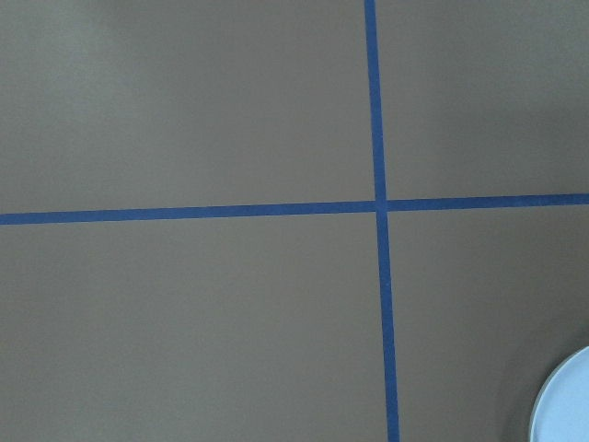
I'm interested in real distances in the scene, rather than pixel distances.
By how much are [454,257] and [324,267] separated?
11.2 centimetres

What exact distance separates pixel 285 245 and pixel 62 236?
19.9cm

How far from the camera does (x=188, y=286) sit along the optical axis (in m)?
0.37

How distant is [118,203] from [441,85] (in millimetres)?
305

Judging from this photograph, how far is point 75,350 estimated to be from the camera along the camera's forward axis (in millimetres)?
372

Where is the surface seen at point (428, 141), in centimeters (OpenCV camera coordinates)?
(11.7, -7.2, 37.6)

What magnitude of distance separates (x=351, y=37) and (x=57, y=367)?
390 mm

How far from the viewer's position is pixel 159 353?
0.37m

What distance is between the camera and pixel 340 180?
1.233 ft

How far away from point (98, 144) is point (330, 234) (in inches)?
8.78

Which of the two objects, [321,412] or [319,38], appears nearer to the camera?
[321,412]

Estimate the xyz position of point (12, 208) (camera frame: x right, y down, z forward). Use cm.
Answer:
(-25.4, -1.3, 38.3)

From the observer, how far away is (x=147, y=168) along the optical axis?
0.38m

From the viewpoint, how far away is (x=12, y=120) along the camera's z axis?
389mm

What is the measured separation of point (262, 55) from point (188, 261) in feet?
0.64

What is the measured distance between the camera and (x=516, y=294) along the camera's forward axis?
0.36 meters

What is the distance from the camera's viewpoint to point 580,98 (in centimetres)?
37.4

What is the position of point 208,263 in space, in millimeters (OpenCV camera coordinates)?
(-76, 35, 374)

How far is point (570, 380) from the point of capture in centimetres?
35.3
